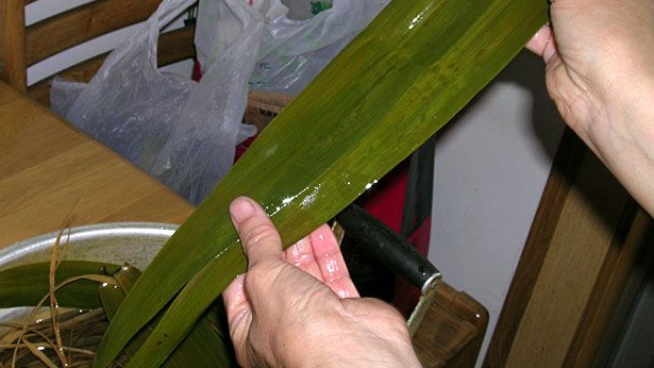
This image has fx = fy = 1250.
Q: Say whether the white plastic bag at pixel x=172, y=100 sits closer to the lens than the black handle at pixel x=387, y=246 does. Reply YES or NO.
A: NO
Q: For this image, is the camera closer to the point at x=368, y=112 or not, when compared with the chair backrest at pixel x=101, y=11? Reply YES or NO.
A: YES
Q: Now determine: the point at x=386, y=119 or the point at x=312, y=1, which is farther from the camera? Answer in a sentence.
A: The point at x=312, y=1 is further away.
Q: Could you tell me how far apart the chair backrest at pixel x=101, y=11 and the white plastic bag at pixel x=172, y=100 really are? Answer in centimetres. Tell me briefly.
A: Straight line: 14.6 centimeters.
